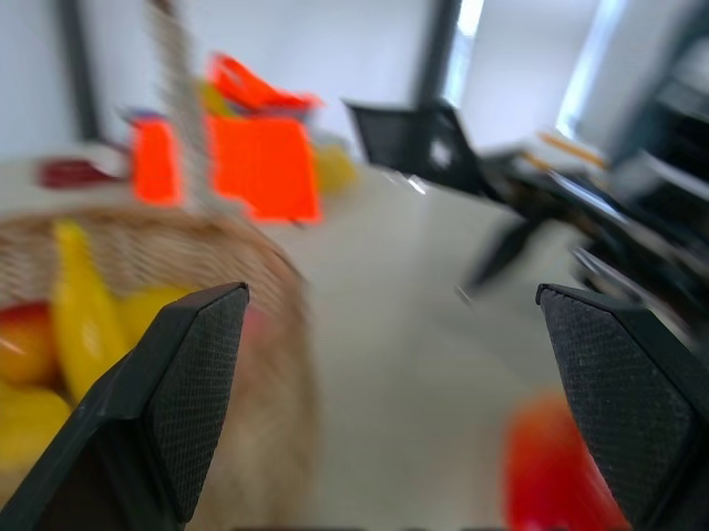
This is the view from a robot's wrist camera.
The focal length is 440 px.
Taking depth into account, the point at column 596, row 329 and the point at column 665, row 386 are 2 cm apart.
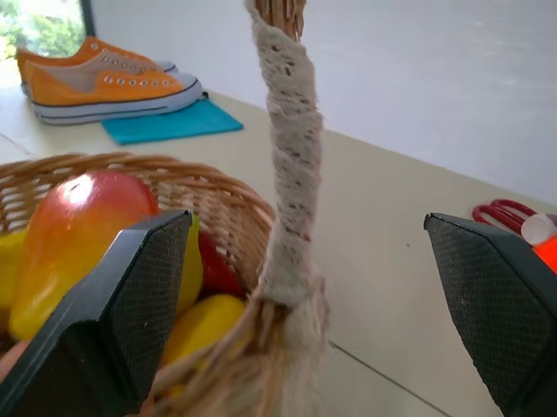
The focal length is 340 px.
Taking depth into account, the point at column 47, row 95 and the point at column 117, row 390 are 59 cm apart.
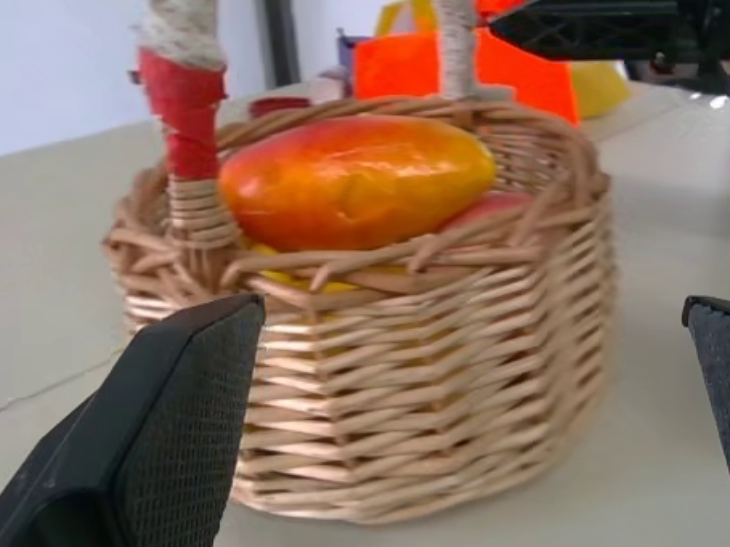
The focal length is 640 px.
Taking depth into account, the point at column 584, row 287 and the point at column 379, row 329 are 7 cm apart.
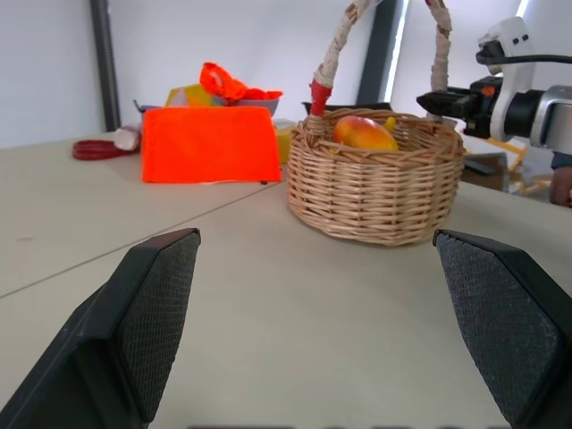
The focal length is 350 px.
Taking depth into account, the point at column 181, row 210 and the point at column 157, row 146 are 15 cm apart.
